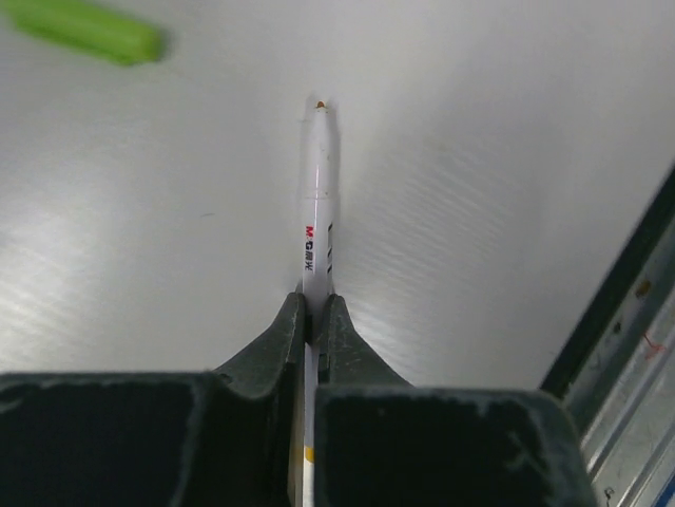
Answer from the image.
Seen from the camera, the point at (625, 361) lies further off than the point at (455, 223) by about 0.030m.
The estimated depth of the point at (575, 175) from the camera is 0.162m.
A straight line from the point at (27, 173) to the point at (575, 175) would be 0.193m long.
The distance between the lens and the point at (131, 360) is 0.141m.
The camera is separated from the point at (27, 173) by 0.125m.
Looking through the camera, the point at (571, 141) is about 0.159m away.
The distance from the camera to the point at (145, 351) is 0.142m.
